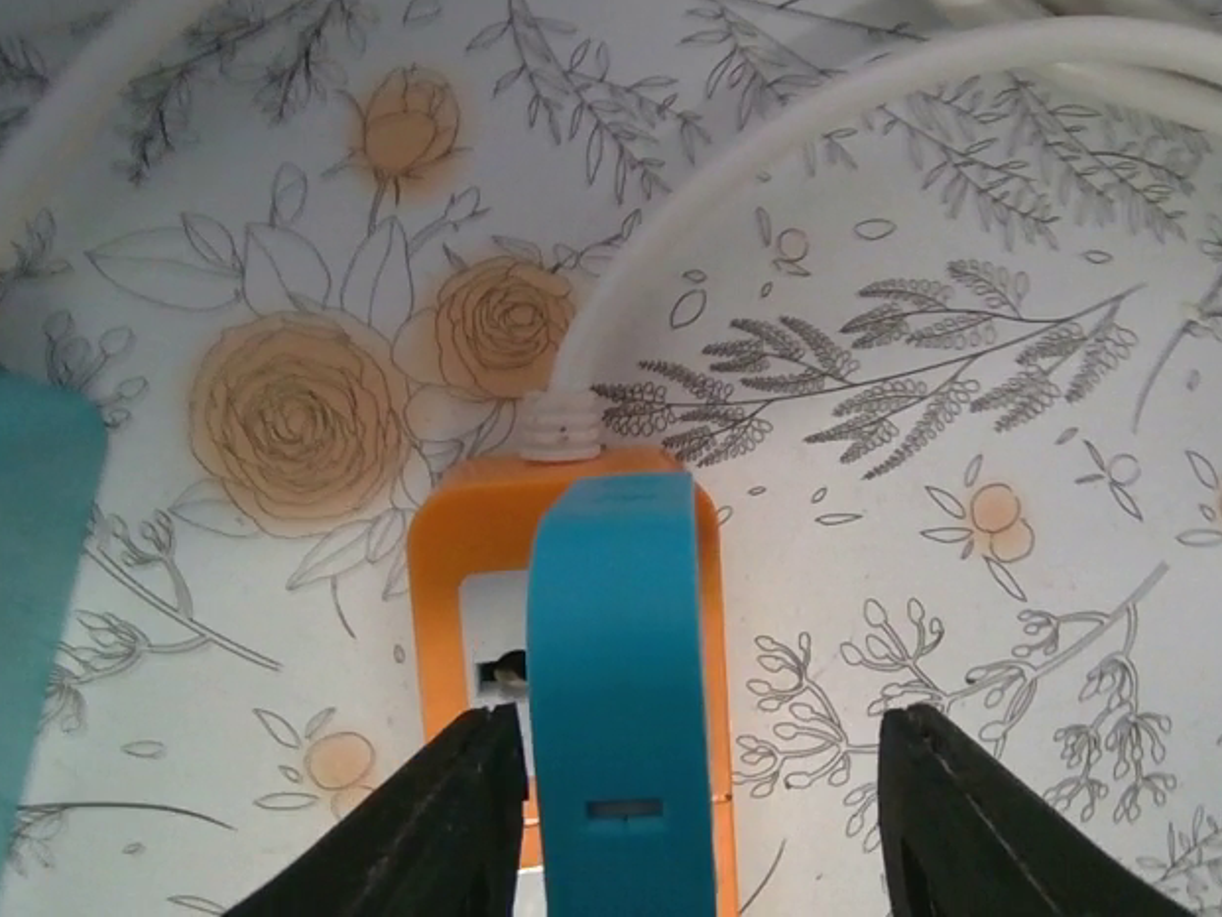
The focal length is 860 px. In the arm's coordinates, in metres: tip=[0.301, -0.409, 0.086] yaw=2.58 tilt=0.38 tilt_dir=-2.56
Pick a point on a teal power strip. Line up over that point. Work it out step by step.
Teal power strip: at (2, 433)
Going straight down, the gripper lands at: (698, 750)
Offset right in the picture ≈ -0.096 m
Offset up in the picture ≈ 0.035 m
Picture right, in the arm's axes = (cos(yaw), sin(yaw)) = (cos(2.58), sin(2.58)) = (-0.846, 0.533)
Picture up, in the arm's axes = (-sin(yaw), cos(yaw)) = (-0.533, -0.846)
Move = offset right × picture right + offset up × picture up = -0.096 × (-0.846, 0.533) + 0.035 × (-0.533, -0.846) = (0.063, -0.081) m
Target = tip + move = (0.301, -0.409) + (0.063, -0.081) = (0.364, -0.490) m
Length of the move = √(0.063² + (-0.081)²) = 0.103 m
Lined up before the move (within 0.02 m)? 0.103 ≥ 0.02, so no
